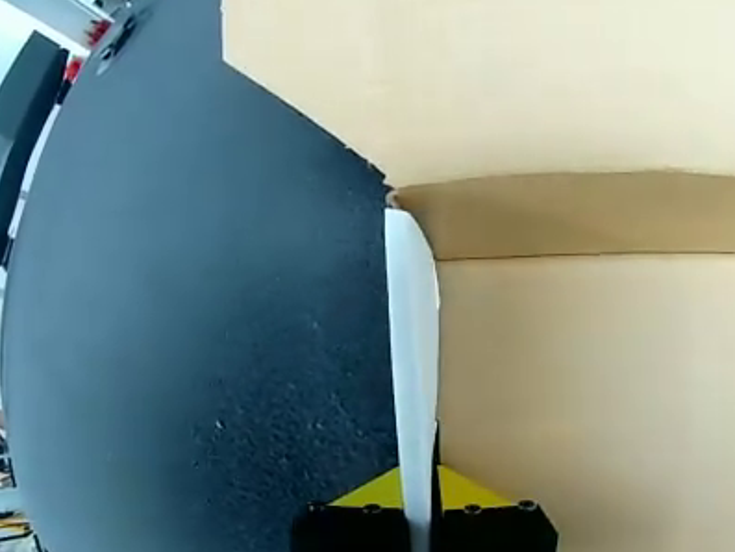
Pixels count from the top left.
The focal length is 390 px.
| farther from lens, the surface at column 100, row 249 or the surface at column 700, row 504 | surface at column 100, row 249 |
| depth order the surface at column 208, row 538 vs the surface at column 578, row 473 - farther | surface at column 208, row 538 |
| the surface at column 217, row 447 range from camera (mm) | 130 |
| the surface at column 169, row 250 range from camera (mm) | 165 |
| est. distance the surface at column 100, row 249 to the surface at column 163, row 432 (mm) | 128 |
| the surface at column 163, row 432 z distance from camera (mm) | 144 |
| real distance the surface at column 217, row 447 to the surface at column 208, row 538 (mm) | 43 |
